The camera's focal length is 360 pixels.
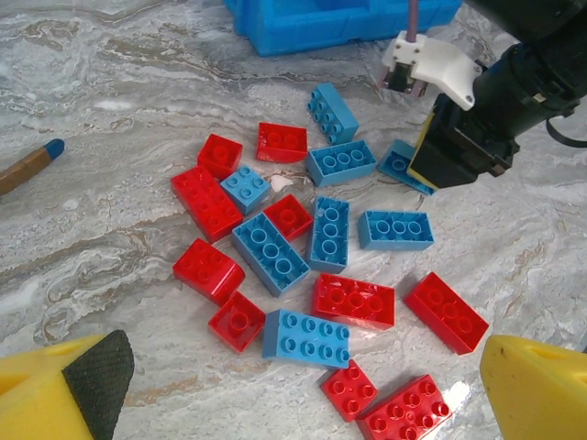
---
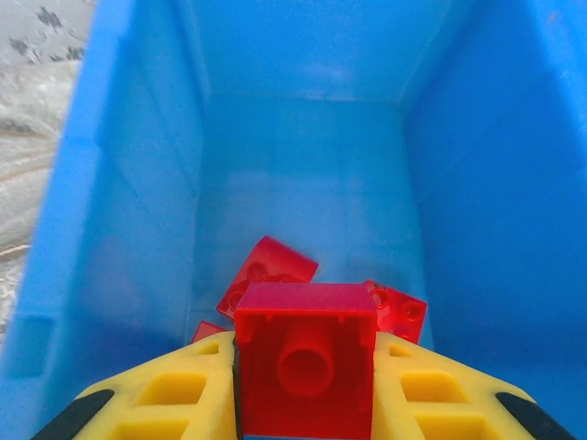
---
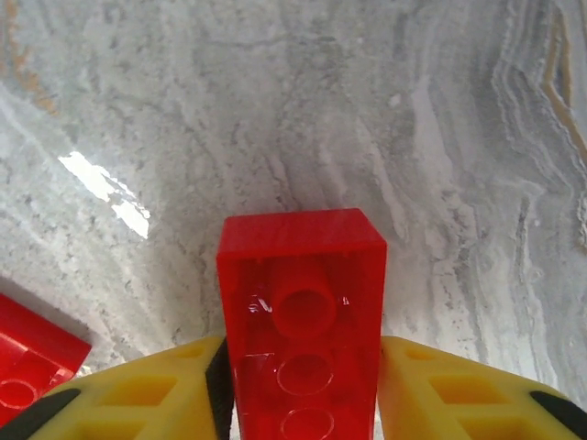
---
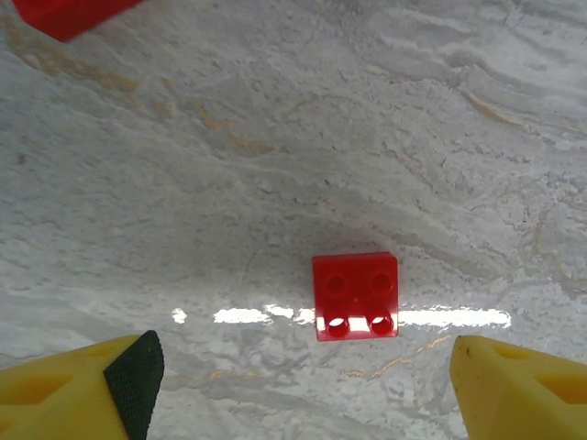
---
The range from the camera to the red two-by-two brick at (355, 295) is 133 mm.
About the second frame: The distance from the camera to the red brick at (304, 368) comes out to 77 mm.
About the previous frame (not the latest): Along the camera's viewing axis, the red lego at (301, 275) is 68 mm out.
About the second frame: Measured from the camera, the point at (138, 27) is 114 mm away.
